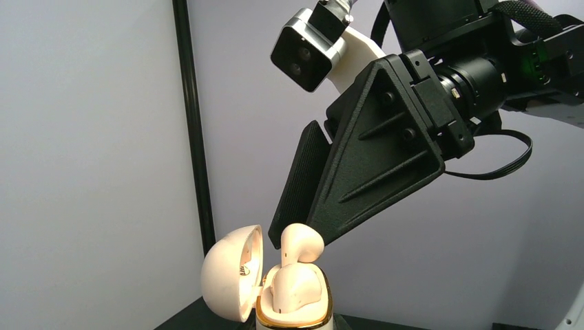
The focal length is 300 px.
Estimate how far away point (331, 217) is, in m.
0.135
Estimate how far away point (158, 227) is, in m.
0.755
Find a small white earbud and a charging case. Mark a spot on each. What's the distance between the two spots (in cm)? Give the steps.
Small white earbud: pixel (297, 289), depth: about 7.9 cm
Charging case: pixel (236, 289), depth: about 7.4 cm
Difference across the image: about 1.5 cm
Depth difference = 7.9 - 7.4 = 0.5 cm
Distance = sqrt(difference across the image^2 + depth difference^2) = sqrt(1.5^2 + 0.5^2) = 1.6 cm
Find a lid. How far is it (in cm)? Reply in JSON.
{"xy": [234, 259], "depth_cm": 7.7}
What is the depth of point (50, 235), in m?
0.544
